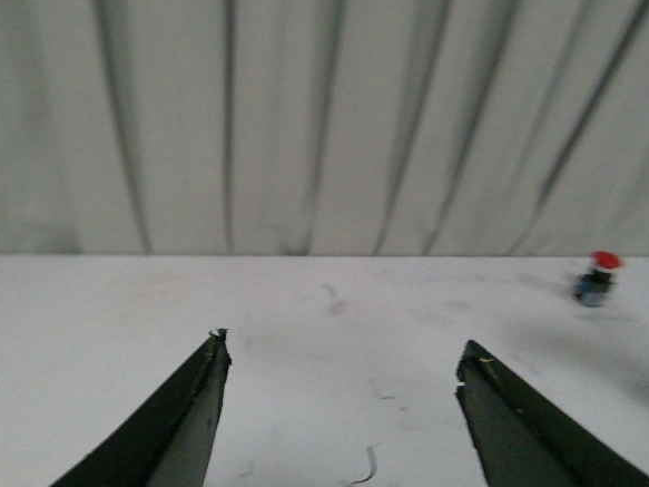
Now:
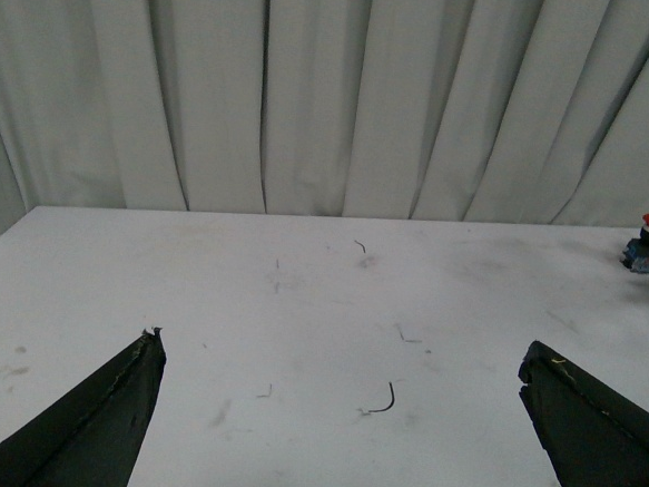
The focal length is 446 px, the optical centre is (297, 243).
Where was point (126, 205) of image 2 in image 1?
[81, 251]
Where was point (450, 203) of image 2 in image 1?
[414, 239]
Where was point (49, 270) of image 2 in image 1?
[1, 333]
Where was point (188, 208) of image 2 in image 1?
[150, 253]
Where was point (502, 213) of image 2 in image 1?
[463, 248]
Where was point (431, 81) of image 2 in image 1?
[397, 130]
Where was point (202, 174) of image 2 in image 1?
[163, 218]
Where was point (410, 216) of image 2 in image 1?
[375, 253]
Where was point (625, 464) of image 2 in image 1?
on the gripper
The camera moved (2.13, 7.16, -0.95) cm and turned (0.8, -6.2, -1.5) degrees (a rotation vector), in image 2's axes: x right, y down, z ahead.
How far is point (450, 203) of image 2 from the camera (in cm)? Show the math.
Same point in image 1: (414, 239)
Lens distortion: small
Corrected for the turn = (414, 239) rotated by (-0.8, 6.2, 1.5) degrees = (467, 249)
Disparity in y = 249 - 203 = 46 px
Pixels from centre = 249 - 243 = 6 px
Depth = (focal length × move down - pixels from centre × move ahead) / disparity = (446 × 7.16 - 6 × (-0.95)) / 46 = (3193.36 - (-5.7)) / 46 = 3199.06 / 46 = 69.5 cm
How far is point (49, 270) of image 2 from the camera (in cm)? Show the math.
Same point in image 1: (1, 333)
Lens distortion: small
Corrected for the turn = (1, 333) rotated by (-0.8, 6.2, 1.5) degrees = (63, 327)
Disparity in y = 327 - 270 = 57 px
Pixels from centre = 327 - 243 = 84 px
Depth = (focal length × move down - pixels from centre × move ahead) / disparity = (446 × 7.16 - 84 × (-0.95)) / 57 = (3193.36 - (-79.8)) / 57 = 3273.16 / 57 = 57.4 cm
